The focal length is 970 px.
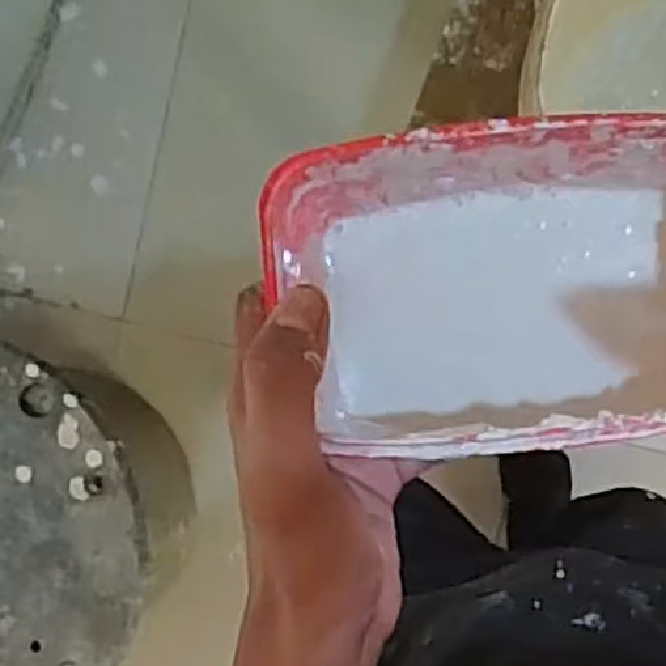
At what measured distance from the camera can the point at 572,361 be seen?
0.365m

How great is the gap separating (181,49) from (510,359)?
1237mm

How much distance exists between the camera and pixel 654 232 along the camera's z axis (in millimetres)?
353

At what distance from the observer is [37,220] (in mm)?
1527

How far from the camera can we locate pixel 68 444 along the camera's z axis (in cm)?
113.1

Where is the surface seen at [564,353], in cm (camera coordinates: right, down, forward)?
(8.9, 0.8, 36.5)

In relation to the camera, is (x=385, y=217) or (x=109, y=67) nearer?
(x=385, y=217)

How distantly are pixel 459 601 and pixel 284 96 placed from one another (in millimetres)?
1138

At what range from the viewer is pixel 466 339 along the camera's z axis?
37.2 centimetres

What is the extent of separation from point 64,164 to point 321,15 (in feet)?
1.411

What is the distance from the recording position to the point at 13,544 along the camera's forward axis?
115.4cm

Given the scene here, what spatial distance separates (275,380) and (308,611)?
0.261ft

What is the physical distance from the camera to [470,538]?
97.8 cm

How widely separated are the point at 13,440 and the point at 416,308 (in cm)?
88.4

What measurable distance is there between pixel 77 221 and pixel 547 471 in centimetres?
77.7

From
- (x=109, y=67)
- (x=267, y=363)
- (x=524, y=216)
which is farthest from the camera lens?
(x=109, y=67)

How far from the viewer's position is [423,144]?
12.34 inches

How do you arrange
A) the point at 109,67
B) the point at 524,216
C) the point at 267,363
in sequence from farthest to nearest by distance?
the point at 109,67, the point at 524,216, the point at 267,363

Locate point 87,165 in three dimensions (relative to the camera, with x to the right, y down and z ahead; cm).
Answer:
(-34.7, -23.6, 151.5)

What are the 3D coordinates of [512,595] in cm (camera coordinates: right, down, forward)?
(9.0, 13.2, 47.2)

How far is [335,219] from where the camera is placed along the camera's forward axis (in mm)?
368
